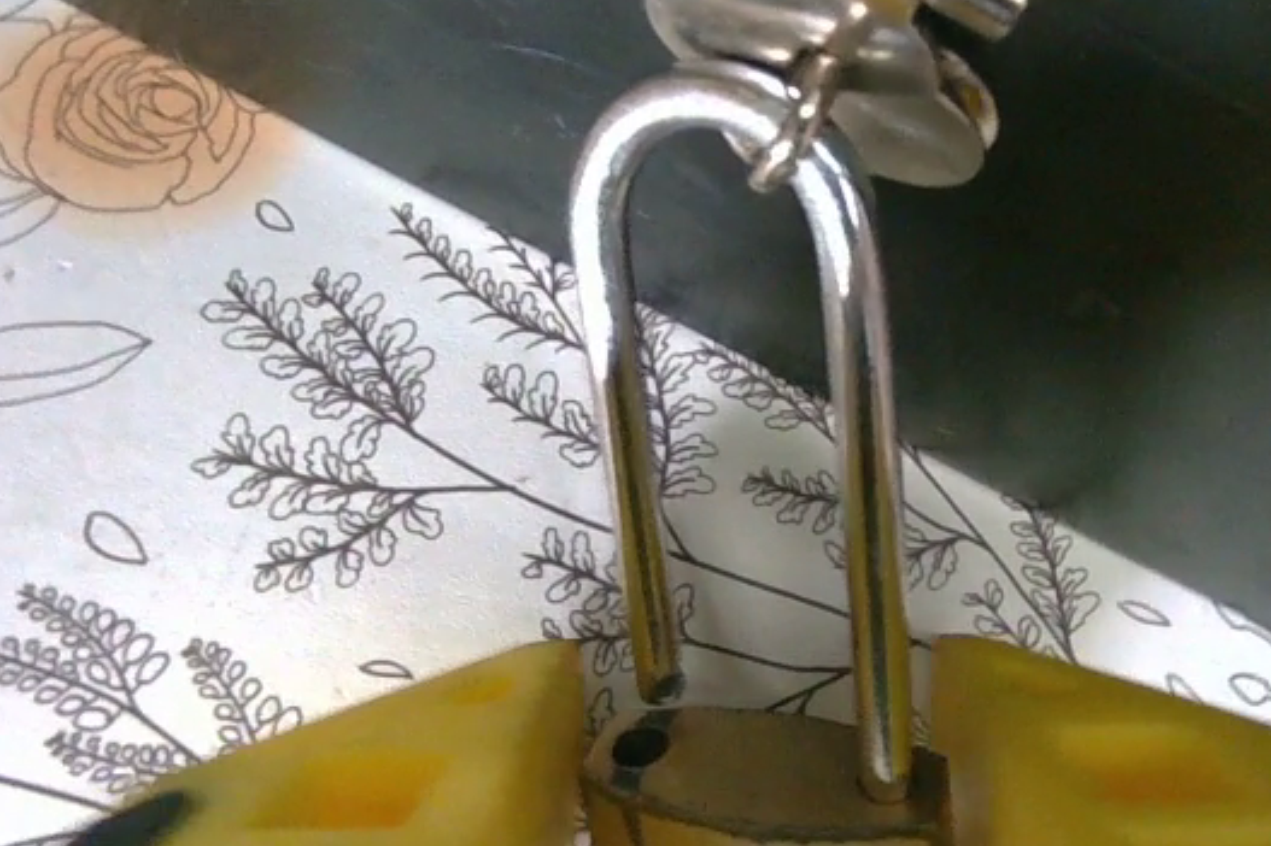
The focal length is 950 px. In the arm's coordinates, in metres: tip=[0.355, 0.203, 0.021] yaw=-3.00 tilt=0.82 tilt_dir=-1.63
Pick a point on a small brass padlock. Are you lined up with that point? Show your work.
Small brass padlock: pixel (760, 813)
Spot straight below the gripper: (757, 688)
Offset right in the image: about -0.002 m
Offset up in the image: about -0.010 m
Image right, in the arm's axes = (cos(yaw), sin(yaw)) = (cos(-3.00), sin(-3.00)) = (-0.990, -0.141)
Image up, in the arm's axes = (-sin(yaw), cos(yaw)) = (0.141, -0.990)
Move = offset right * image right + offset up * image up = -0.002 * (-0.990, -0.141) + (-0.010) * (0.141, -0.990) = (0.001, 0.010) m
Target = tip + move = (0.355, 0.203) + (0.001, 0.010) = (0.356, 0.213) m
Distance to move = sqrt(0.001^2 + 0.010^2) = 0.010 m
Lined up (within 0.02 m)? 0.010 < 0.02, so yes
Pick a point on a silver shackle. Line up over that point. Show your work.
Silver shackle: pixel (734, 114)
Spot straight below the gripper: (757, 688)
Offset right in the image: about -0.010 m
Offset up in the image: about 0.037 m
Image right, in the arm's axes = (cos(yaw), sin(yaw)) = (cos(-3.00), sin(-3.00)) = (-0.990, -0.141)
Image up, in the arm's axes = (-sin(yaw), cos(yaw)) = (0.141, -0.990)
Move = offset right * image right + offset up * image up = -0.010 * (-0.990, -0.141) + 0.037 * (0.141, -0.990) = (0.015, -0.035) m
Target = tip + move = (0.355, 0.203) + (0.015, -0.035) = (0.370, 0.168) m
Distance to move = sqrt(0.015^2 + (-0.035)^2) = 0.038 m
Already lined up (within 0.02 m)? 0.038 >= 0.02, so no
